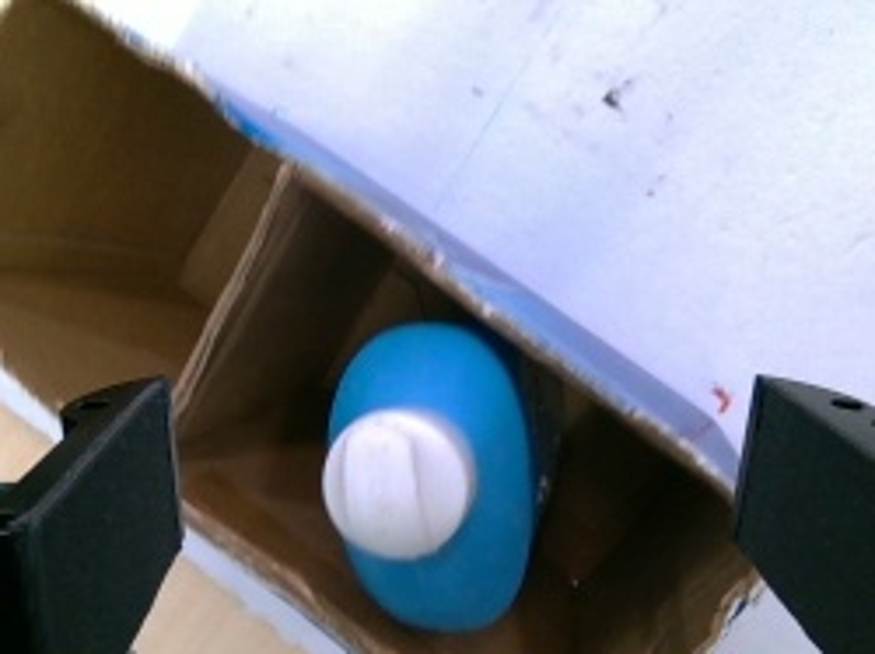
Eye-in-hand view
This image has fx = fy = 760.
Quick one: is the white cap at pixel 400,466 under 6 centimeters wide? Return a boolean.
true

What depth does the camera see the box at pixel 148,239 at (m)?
0.344 meters

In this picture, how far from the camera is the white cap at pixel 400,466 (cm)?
15.7 centimeters

